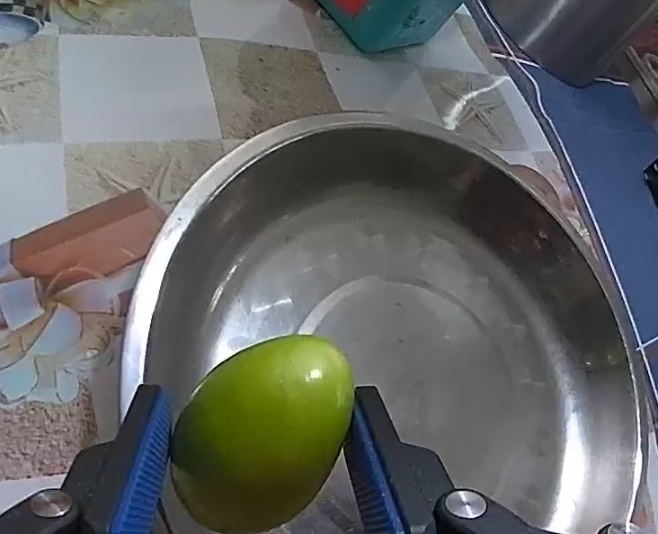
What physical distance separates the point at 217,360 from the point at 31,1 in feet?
0.61

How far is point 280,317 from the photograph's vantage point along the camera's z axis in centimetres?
20.0

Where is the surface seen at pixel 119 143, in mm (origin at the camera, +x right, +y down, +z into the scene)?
(-81, -48, 199)

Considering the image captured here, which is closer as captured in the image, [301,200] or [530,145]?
[301,200]

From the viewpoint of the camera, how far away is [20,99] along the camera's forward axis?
0.18 m

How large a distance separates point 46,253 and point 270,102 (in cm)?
12.2

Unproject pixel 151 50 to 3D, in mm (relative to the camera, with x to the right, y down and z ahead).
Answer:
(-77, -97, 224)

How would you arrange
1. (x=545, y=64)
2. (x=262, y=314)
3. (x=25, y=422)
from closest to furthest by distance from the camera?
(x=25, y=422) → (x=262, y=314) → (x=545, y=64)

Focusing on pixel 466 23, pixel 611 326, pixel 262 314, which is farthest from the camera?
pixel 466 23

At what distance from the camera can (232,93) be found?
23.3 centimetres

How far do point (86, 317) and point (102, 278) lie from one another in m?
0.01

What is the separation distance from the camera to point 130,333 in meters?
0.14

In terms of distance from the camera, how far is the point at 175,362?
16.5 centimetres

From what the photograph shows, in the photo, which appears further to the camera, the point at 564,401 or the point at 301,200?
the point at 564,401

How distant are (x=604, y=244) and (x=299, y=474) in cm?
28.8

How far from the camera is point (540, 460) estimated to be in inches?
8.95

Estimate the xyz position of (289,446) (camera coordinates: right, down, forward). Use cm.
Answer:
(-0.7, 3.4, 10.0)

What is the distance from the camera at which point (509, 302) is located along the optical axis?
0.831ft

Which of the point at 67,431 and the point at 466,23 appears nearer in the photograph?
the point at 67,431

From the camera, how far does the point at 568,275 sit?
0.809ft

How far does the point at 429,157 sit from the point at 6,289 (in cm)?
18.1

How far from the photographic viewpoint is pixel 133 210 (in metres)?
0.19
